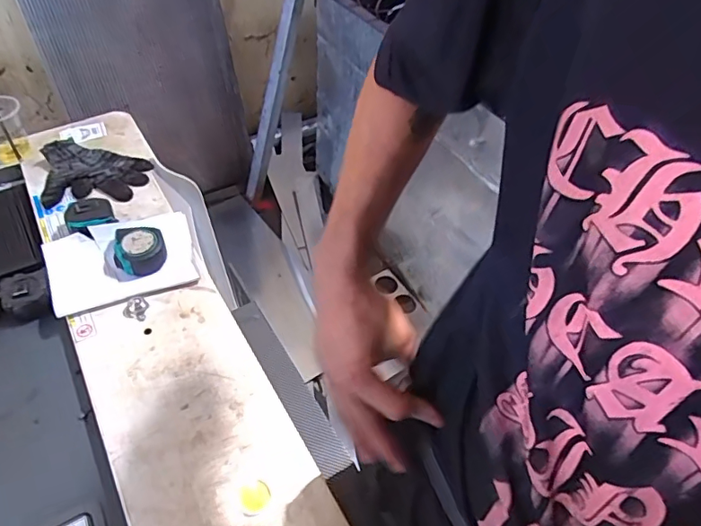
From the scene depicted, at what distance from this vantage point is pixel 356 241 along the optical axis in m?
0.420

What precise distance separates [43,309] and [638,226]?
758mm

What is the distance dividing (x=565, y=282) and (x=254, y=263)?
5.398 feet

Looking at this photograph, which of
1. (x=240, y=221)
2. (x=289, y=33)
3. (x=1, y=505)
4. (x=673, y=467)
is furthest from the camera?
(x=240, y=221)

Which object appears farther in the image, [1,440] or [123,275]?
[123,275]

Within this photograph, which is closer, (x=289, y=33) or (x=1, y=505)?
(x=1, y=505)

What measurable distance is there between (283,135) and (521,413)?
2134mm

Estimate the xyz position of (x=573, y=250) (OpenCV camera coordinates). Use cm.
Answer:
(11.5, -0.6, 27.6)

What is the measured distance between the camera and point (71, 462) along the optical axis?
1.950 ft

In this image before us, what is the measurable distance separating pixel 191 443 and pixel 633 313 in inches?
20.04

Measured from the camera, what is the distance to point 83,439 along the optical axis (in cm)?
61.4

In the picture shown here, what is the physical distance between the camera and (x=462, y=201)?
5.052ft

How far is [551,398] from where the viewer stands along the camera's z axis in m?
0.312

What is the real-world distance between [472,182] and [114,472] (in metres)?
1.232

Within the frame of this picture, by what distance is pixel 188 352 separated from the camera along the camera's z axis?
0.678 metres

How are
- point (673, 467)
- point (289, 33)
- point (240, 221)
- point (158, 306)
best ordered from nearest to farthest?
1. point (673, 467)
2. point (158, 306)
3. point (289, 33)
4. point (240, 221)

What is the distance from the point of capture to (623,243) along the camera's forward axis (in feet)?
0.801

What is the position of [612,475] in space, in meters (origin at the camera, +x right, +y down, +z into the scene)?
(0.140, 0.115, 0.290)

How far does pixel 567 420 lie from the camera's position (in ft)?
1.017

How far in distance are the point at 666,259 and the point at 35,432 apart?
691 mm

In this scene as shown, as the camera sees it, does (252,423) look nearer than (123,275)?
Yes

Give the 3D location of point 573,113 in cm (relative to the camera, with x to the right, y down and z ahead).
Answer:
(10.8, -7.3, 26.1)

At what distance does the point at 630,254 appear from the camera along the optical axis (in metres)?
0.243
